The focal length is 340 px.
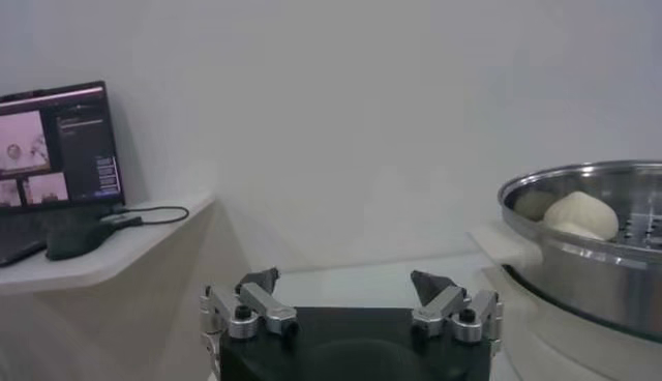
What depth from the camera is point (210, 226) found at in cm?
75.1

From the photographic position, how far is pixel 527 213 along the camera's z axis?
45.4 centimetres

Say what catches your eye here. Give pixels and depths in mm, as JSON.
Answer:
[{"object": "laptop", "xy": [51, 145], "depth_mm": 682}, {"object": "bun", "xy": [582, 214], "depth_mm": 410}]

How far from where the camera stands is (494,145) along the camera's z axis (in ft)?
2.228

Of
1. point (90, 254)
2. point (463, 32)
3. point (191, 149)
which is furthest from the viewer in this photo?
point (191, 149)

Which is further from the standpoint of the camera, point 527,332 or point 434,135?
point 434,135

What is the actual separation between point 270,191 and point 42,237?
0.381 meters

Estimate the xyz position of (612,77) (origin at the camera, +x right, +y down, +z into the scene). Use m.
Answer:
(0.533, -0.218, 0.641)

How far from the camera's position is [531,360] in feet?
1.222

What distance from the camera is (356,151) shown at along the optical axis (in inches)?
27.35

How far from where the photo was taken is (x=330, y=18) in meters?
0.641

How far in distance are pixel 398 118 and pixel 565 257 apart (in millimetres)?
439

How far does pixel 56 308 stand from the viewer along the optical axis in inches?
32.87

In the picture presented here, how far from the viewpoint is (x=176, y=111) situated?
0.696m

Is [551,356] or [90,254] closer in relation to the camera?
[551,356]

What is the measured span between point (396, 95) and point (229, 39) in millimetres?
344

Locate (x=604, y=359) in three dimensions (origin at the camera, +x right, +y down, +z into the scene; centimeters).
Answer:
(23.7, 14.6, 29.3)

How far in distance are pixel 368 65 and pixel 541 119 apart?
356 millimetres
